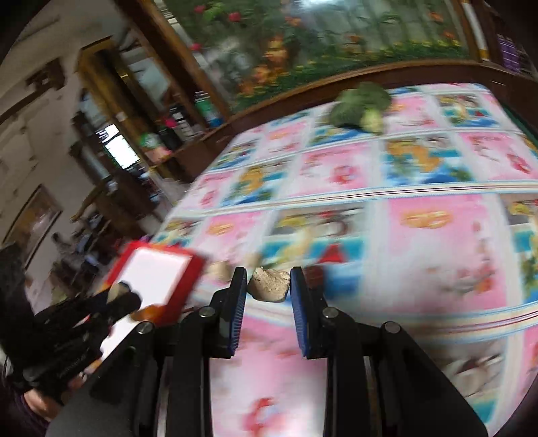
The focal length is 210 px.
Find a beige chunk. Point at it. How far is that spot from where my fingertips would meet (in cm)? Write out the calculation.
Where the fingertips would meet: pixel (268, 278), depth ≈ 12.9 cm
Beige chunk: pixel (268, 285), depth ≈ 11.3 cm
Forward = object depth − fingertip depth = 11.3 − 12.9 = -1.6 cm
Right of the fingertips ≈ 0.0 cm
Down from the fingertips ≈ 0.0 cm
Straight-line distance = √(forward² + right² + down²) = √((-1.6)² + 0.0² + 0.0²) = 1.6 cm
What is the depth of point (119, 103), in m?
1.452
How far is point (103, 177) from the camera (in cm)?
337.4
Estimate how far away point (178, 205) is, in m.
0.476
